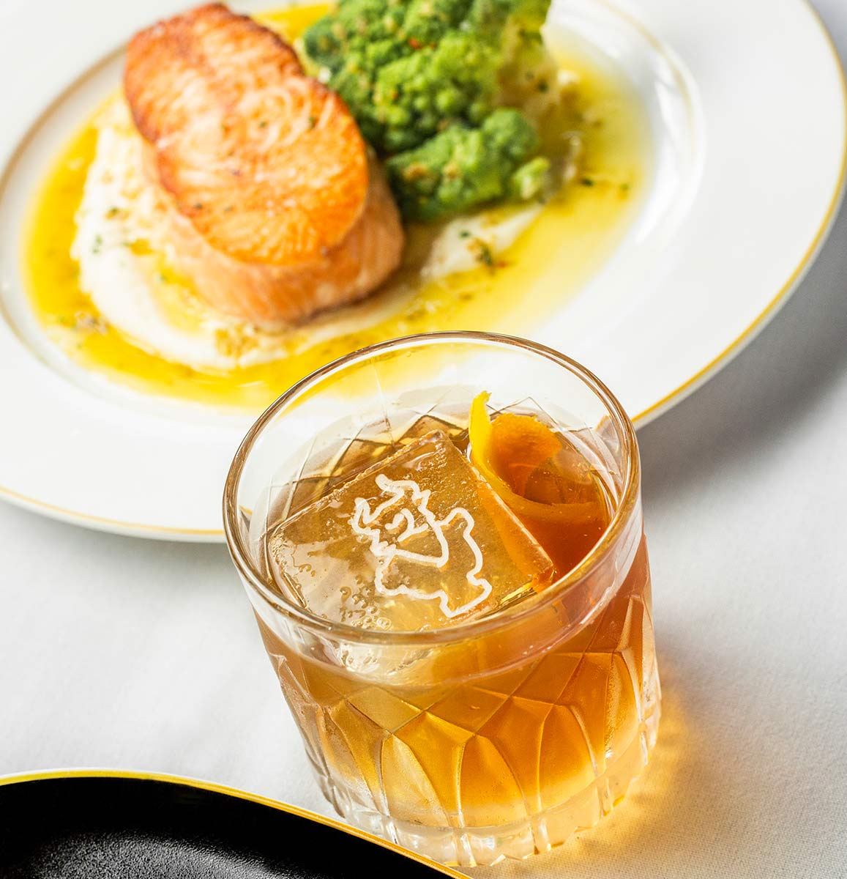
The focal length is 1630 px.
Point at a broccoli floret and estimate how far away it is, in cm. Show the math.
Pixel: (468, 167)
Endpoints: (394, 192), (536, 146)
Apparent size = √((536 - 394)² + (192 - 146)²) = 149 px
True size ≈ 4.6 cm
Depth = focal length · true size / apparent size = 1630 · 4.6 / 149 = 50.3 cm
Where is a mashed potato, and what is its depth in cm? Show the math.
Pixel: (178, 307)
Endpoints: (72, 250), (501, 250)
Apparent size = 501 - 72 = 429 px
True size ≈ 13.5 cm
Depth = focal length · true size / apparent size = 1630 · 13.5 / 429 = 51.3 cm
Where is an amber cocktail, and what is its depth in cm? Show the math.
Pixel: (453, 588)
Endpoints: (396, 342), (519, 856)
Apparent size = √((519 - 396)² + (856 - 342)²) = 529 px
True size ≈ 10.4 cm
Depth = focal length · true size / apparent size = 1630 · 10.4 / 529 = 32.0 cm
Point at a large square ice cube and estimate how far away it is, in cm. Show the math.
Pixel: (408, 544)
Endpoints: (271, 554), (531, 539)
Apparent size = √((531 - 271)² + (554 - 539)²) = 260 px
True size ≈ 5.0 cm
Depth = focal length · true size / apparent size = 1630 · 5.0 / 260 = 31.3 cm
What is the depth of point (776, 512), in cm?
38.5
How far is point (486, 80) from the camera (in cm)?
50.7
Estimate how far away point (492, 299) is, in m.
0.48
